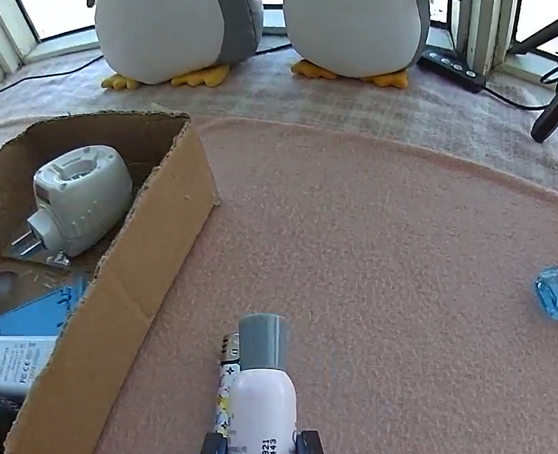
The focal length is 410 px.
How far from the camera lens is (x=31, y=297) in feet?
0.77

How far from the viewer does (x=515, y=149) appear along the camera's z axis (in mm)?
282

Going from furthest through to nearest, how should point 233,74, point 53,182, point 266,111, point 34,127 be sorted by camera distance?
point 233,74 > point 266,111 > point 34,127 > point 53,182

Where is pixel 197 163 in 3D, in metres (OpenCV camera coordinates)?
(-0.045, -0.037, 0.229)

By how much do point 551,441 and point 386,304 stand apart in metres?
0.11

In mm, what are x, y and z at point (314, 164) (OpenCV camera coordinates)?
(24, -43, 281)

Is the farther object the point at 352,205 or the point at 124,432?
the point at 352,205

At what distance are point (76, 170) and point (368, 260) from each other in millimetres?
187

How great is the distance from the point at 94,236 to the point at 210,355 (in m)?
0.10

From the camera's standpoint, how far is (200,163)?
0.23 meters

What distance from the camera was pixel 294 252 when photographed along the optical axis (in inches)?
9.16

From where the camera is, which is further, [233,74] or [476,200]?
[233,74]

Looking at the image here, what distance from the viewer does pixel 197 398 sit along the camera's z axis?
18.2cm

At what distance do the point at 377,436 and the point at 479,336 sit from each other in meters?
0.07

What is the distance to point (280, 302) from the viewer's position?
21.2 centimetres

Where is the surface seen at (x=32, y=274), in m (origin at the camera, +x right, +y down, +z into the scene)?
(-0.168, 0.023, 0.247)

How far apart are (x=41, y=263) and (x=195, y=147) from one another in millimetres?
136

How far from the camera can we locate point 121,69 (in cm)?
40.0

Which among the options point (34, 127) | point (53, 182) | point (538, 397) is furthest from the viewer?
point (34, 127)

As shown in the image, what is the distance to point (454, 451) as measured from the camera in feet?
0.50

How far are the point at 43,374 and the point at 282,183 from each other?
0.19 m

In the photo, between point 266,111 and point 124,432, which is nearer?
point 124,432

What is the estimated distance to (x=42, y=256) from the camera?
252mm
